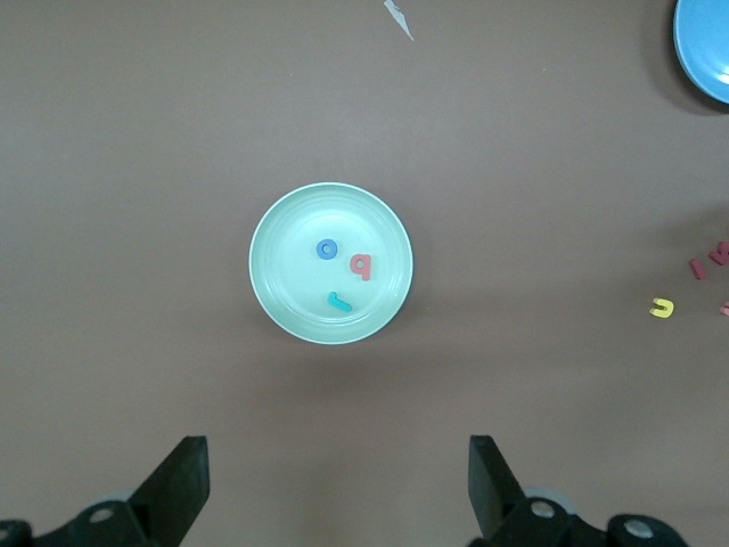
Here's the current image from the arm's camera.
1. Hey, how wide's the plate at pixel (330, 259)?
19.6 centimetres
